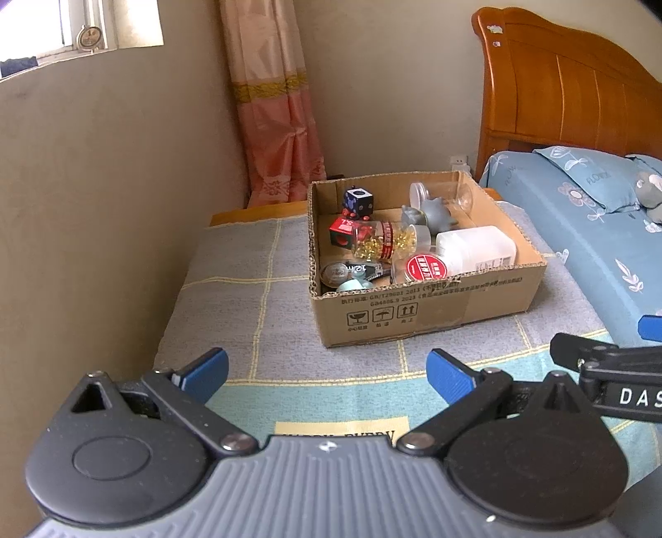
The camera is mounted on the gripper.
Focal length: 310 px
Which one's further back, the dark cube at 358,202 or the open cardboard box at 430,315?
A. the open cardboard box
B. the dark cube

B. the dark cube

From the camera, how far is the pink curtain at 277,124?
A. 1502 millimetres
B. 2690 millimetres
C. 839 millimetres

C. 839 millimetres

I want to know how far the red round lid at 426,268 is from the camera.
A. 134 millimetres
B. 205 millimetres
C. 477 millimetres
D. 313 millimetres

D. 313 millimetres

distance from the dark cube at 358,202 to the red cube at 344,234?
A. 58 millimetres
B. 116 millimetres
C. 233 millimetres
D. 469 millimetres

A. 58 millimetres

